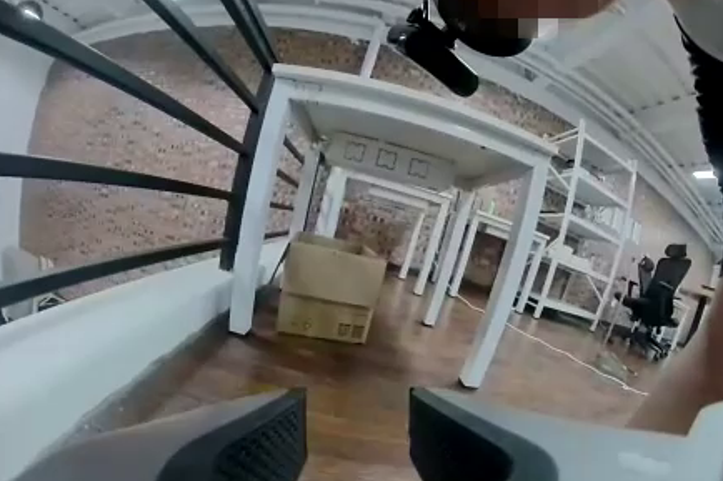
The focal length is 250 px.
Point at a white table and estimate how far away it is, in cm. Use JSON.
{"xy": [403, 150], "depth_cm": 88.8}
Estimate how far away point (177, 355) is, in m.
0.52
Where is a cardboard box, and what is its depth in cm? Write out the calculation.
Position in the image: (327, 287)
Edges: (281, 282), (378, 297)
Span in pixels = √((378 - 281)² + (297 - 282)²) = 98 px
Physical span ≈ 29.2 cm
Distance = focal length × physical span / span in pixels = 250 × 29.2 / 98 = 74.5 cm
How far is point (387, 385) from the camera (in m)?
0.63
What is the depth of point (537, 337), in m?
1.38
